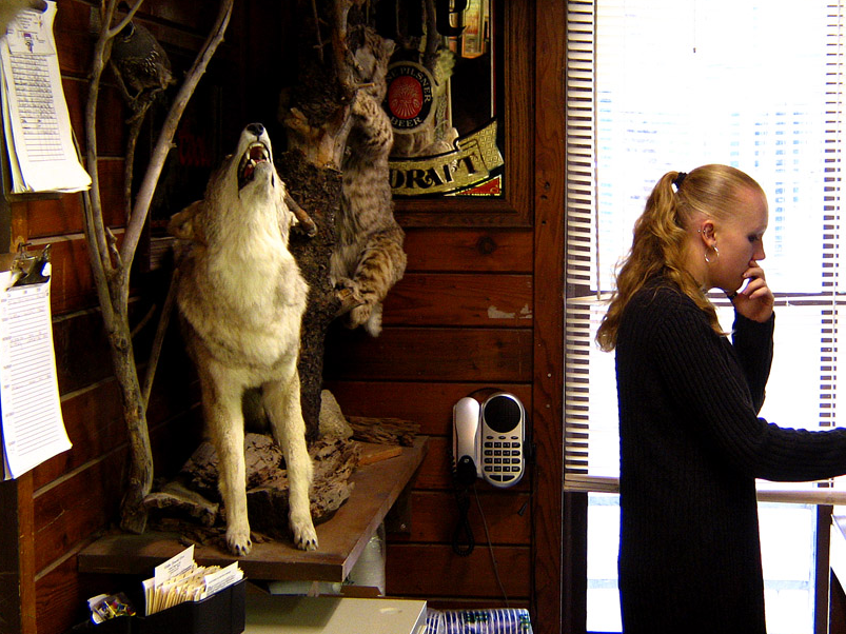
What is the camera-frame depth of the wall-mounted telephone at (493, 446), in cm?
266.2
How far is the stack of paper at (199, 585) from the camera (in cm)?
160.6
